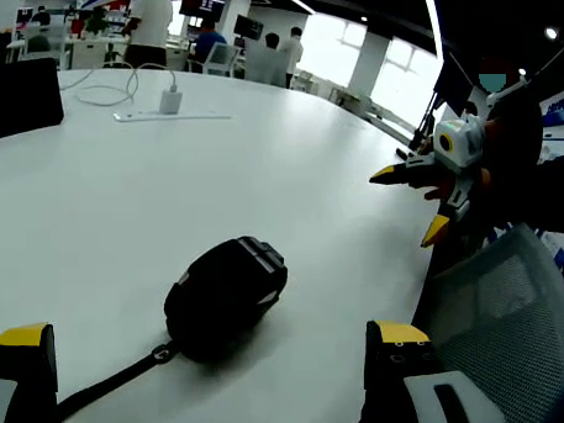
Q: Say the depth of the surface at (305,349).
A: Approximately 21.5 centimeters
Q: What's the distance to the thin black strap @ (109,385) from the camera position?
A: Approximately 11.9 centimeters
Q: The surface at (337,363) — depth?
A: Approximately 21.5 centimeters
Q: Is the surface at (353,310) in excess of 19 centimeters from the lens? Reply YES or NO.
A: YES
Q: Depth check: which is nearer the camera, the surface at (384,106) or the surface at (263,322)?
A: The surface at (263,322)
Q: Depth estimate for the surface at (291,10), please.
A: Approximately 524.1 centimeters
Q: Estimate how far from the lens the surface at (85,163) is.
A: Approximately 28.5 centimeters
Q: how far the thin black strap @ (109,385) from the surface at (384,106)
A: Approximately 591.6 centimeters
